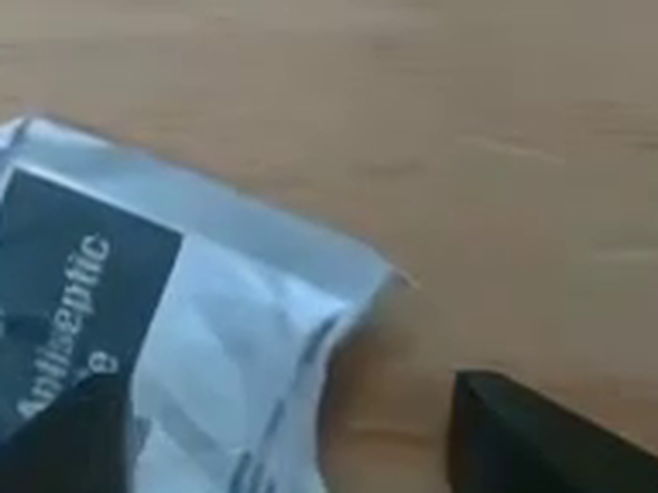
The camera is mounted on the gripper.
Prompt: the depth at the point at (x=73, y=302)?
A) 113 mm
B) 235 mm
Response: A

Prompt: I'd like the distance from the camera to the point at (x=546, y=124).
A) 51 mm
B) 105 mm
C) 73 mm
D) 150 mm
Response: B

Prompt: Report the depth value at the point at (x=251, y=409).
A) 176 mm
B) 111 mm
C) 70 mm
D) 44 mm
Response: B

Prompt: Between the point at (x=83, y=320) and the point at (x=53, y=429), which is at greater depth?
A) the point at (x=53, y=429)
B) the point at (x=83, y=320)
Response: B

